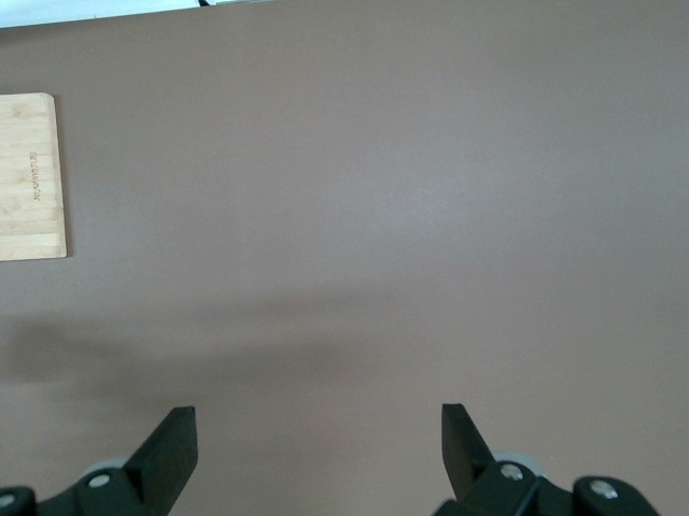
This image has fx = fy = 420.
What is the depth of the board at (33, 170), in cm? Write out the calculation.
Actual span ≈ 23.9 cm
Edge pixels: (33, 94), (33, 258)
Apparent span = 258 − 94 = 164 px
Distance from the camera = focal length × actual span / apparent span = 420 × 23.9 / 164 = 61.2 cm
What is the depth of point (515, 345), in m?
0.601
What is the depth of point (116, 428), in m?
0.629
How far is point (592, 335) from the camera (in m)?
0.596
